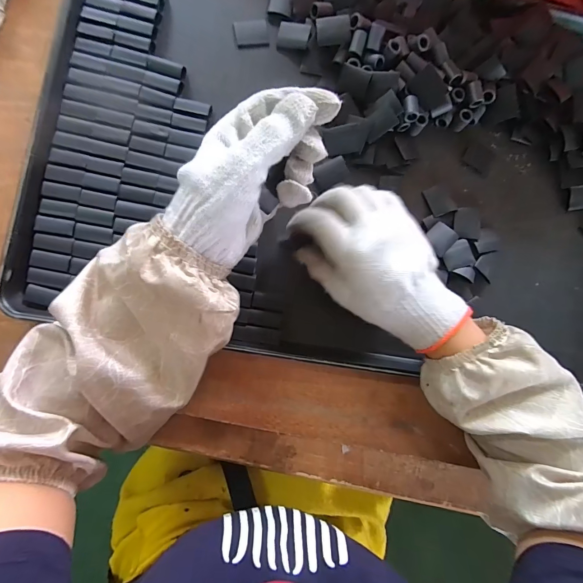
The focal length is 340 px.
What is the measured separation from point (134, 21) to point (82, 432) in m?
0.359

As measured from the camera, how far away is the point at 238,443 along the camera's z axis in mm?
330

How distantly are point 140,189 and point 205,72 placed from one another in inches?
5.35

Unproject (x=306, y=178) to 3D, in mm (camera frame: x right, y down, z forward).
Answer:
(10, -80, 241)

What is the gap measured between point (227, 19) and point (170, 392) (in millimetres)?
356

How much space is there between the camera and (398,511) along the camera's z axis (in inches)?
39.19

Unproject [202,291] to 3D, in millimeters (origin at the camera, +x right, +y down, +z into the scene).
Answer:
(-57, 0, 218)

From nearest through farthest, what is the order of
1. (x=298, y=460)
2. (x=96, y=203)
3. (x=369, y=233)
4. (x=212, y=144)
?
(x=212, y=144), (x=369, y=233), (x=96, y=203), (x=298, y=460)

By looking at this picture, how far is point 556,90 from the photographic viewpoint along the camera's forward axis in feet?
1.098

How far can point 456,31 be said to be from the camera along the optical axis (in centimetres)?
35.0

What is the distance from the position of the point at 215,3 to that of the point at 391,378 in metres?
0.409

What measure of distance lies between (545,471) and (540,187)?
0.277 meters

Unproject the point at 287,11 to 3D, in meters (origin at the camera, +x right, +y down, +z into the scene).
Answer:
(-0.004, -0.281, 0.345)

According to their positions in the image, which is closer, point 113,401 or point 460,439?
point 113,401

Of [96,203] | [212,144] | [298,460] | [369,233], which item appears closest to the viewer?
[212,144]

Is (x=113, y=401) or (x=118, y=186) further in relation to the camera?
(x=118, y=186)

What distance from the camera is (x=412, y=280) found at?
259mm

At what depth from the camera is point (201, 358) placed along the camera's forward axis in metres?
0.236

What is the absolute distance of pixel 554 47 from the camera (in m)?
0.339

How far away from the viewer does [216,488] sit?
39.0cm

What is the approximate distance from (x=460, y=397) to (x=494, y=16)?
14.79 inches

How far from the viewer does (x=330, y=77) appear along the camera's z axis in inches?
13.38

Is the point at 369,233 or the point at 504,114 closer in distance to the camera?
the point at 369,233
